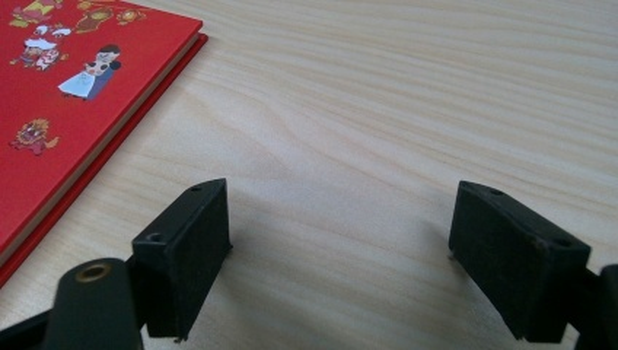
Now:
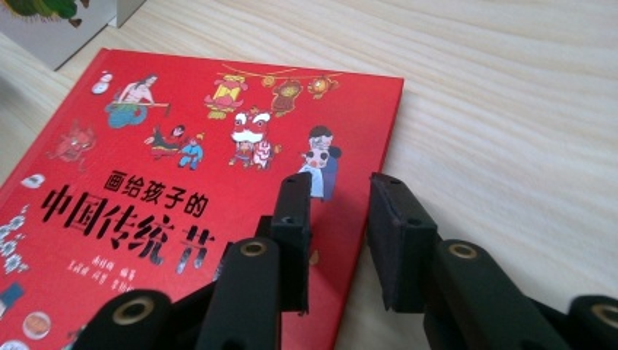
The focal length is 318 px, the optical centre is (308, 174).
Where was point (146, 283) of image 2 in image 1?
out of view
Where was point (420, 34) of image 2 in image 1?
out of view
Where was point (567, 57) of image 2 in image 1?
out of view
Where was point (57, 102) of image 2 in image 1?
out of view
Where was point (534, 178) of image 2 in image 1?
[228, 46]
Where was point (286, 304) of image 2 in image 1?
on the gripper
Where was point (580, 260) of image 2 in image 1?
[246, 87]
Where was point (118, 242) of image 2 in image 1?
out of view
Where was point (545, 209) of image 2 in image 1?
[231, 62]
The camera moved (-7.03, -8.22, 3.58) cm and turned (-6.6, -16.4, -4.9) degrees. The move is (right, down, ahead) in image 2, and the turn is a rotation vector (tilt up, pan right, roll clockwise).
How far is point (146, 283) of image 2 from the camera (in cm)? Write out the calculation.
Match in image 1: out of view, so can't triangulate
Depth ~ 11.1 cm
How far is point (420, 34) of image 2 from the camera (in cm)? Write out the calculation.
Match in image 1: out of view, so can't triangulate
Depth ~ 15.1 cm
